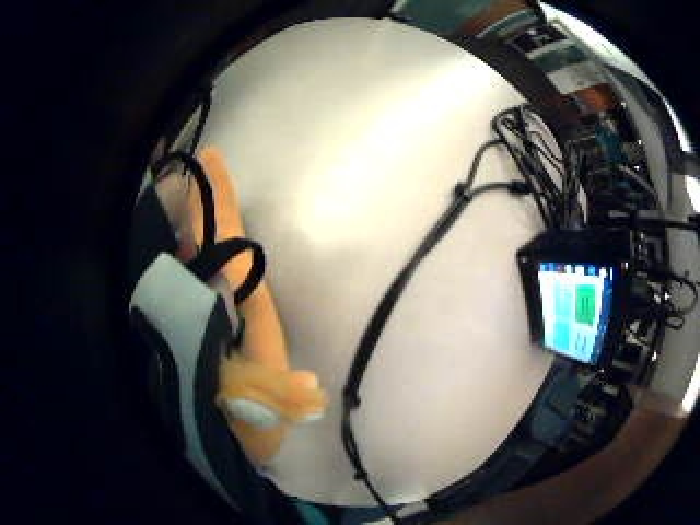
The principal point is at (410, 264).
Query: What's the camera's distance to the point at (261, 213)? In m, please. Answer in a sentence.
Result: The distance between the lens and the point at (261, 213) is 0.077 m.
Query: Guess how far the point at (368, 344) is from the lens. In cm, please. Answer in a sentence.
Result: Relative to the camera, the point at (368, 344) sits at a depth of 9.8 cm.
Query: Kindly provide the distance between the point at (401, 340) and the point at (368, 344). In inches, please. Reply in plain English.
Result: Straight-line distance, the point at (401, 340) to the point at (368, 344): 0.9 in.
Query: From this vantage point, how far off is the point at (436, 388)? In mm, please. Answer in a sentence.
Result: Relative to the camera, the point at (436, 388) sits at a depth of 120 mm.
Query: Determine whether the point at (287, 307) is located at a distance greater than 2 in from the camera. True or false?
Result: true
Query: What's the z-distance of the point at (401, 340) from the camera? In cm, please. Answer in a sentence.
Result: From where the picture was taken, the point at (401, 340) is about 11.2 cm away.
